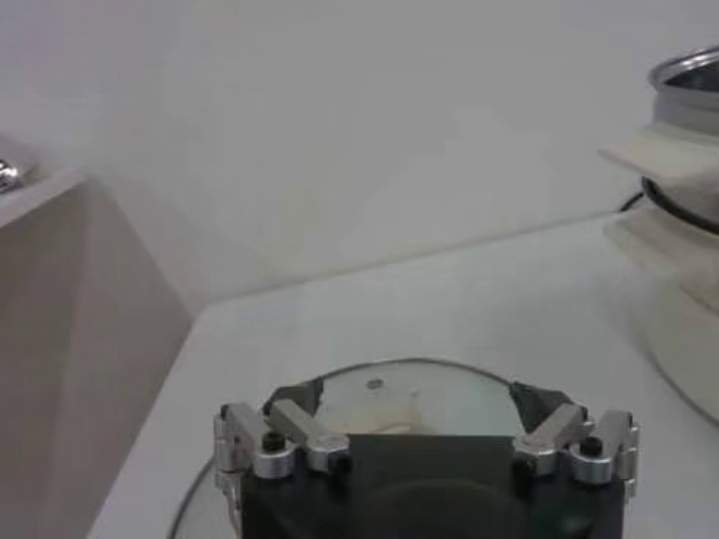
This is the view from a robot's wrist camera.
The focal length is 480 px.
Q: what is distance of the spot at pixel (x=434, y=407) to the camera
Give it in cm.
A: 37.9 cm
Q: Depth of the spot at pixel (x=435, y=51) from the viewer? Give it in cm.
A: 53.1 cm
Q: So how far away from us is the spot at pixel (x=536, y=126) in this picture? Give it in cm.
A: 56.6 cm
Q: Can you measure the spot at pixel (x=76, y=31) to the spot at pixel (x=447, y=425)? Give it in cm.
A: 53.7 cm
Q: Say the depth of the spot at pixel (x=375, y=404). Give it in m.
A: 0.392 m
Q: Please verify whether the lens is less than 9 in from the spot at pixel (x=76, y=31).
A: No
